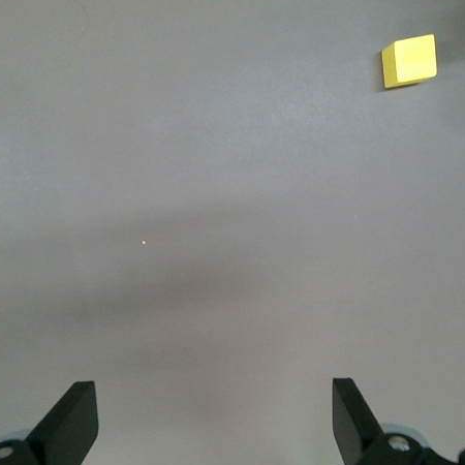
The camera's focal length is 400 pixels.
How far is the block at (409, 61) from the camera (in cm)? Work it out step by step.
Real size: about 5.3 cm
Edge pixels: (405, 39), (413, 83)
Size in the image = sqrt((413 - 405)^2 + (83 - 39)^2) = 45 px
Distance from the camera = focal length * real size / size in the image = 400 * 5.3 / 45 = 47.1 cm
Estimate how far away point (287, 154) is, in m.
0.563
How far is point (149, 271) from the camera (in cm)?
60.0
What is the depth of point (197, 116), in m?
0.554
